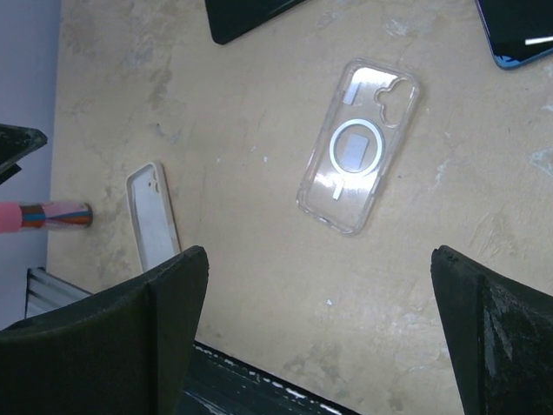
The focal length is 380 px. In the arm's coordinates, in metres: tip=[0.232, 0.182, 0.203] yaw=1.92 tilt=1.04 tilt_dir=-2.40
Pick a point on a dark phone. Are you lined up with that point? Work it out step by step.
Dark phone: at (532, 26)
Where the gripper would land if it went straight down: (447, 239)
Error right in the picture: about 0.066 m
Error up in the picture: about 0.156 m
Picture right, in the arm's axes = (cos(yaw), sin(yaw)) = (cos(1.92), sin(1.92)) = (-0.342, 0.940)
Picture up, in the arm's axes = (-sin(yaw), cos(yaw)) = (-0.940, -0.342)
Move = error right * picture right + error up * picture up = 0.066 * (-0.342, 0.940) + 0.156 * (-0.940, -0.342) = (-0.169, 0.009) m
New position = tip + move = (0.232, 0.182) + (-0.169, 0.009) = (0.063, 0.191) m
Length of the move = sqrt((-0.169)^2 + 0.009^2) = 0.169 m
Lined up (within 0.02 m)? 0.169 >= 0.02, so no
